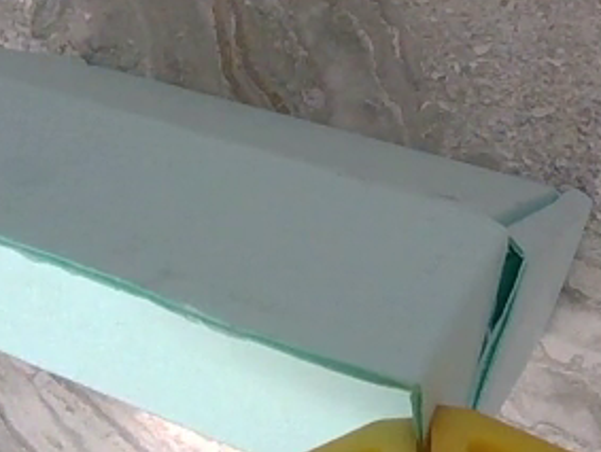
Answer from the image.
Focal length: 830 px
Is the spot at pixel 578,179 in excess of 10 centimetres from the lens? yes
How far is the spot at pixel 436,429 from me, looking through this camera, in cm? 8.7 centimetres
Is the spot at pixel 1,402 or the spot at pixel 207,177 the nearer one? the spot at pixel 207,177
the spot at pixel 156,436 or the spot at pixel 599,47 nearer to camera the spot at pixel 599,47
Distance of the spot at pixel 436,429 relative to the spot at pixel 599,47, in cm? 14.3 centimetres
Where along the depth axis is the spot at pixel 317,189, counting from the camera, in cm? 12.4 centimetres
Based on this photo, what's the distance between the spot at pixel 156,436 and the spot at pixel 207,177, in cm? 15.0 centimetres
